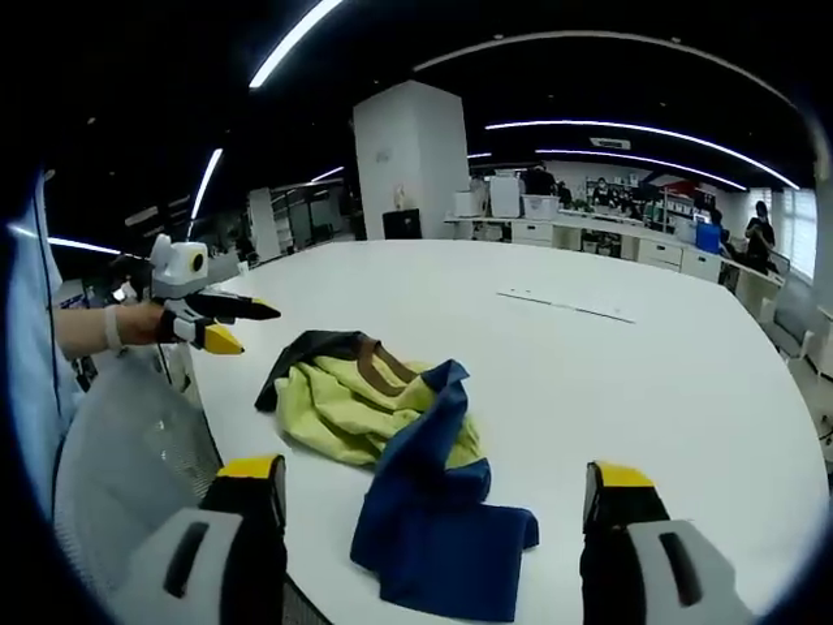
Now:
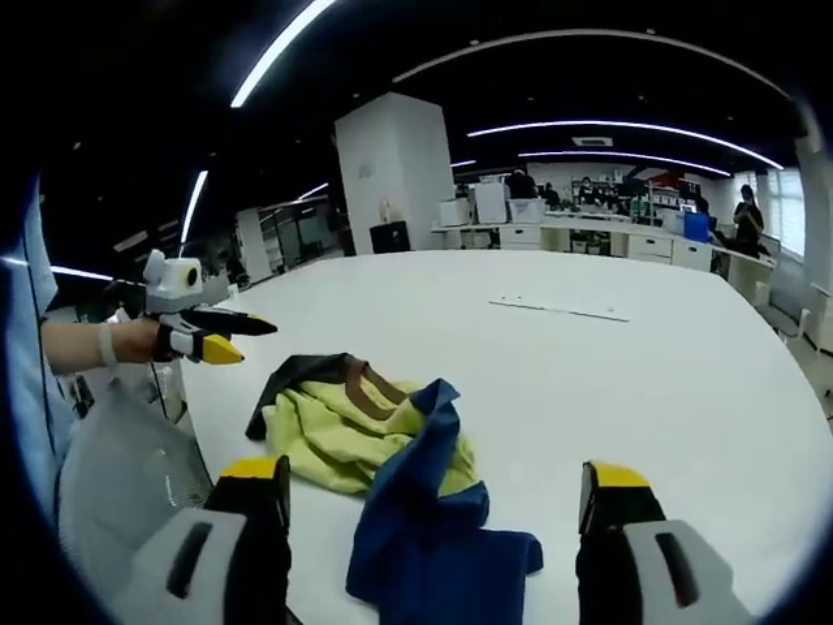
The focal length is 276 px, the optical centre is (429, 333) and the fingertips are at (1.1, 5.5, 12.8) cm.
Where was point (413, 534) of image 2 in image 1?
[419, 504]
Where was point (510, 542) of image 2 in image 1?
[509, 518]
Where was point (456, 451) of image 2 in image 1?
[462, 428]
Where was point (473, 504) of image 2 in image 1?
[476, 478]
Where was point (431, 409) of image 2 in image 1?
[442, 387]
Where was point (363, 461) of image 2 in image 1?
[374, 433]
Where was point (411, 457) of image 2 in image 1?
[420, 432]
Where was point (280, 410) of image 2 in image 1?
[292, 383]
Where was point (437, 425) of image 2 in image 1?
[446, 403]
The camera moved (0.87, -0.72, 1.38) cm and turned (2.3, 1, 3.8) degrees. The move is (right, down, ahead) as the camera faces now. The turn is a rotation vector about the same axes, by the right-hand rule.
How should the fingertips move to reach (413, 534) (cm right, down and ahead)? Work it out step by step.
In image 1: (419, 504)
Lens distortion: too large to triangulate
Depth by eye: about 15.5 cm
Right of the camera: about -1.2 cm
Down from the camera: about 14.0 cm
Offset = (right, down, depth) - fingertips = (-1.2, 14.0, 15.5) - (1.1, 5.5, 12.8) = (-2.3, 8.5, 2.7) cm
Would the fingertips close on that exact spot? no
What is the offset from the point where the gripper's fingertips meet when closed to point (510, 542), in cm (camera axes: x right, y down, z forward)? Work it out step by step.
In image 1: (509, 518)
Lens distortion: too large to triangulate
Depth by eye: about 14.2 cm
Right of the camera: about 5.5 cm
Down from the camera: about 14.2 cm
Offset = (right, down, depth) - fingertips = (5.5, 14.2, 14.2) - (1.1, 5.5, 12.8) = (4.4, 8.7, 1.4) cm
Would the fingertips close on that exact spot? no
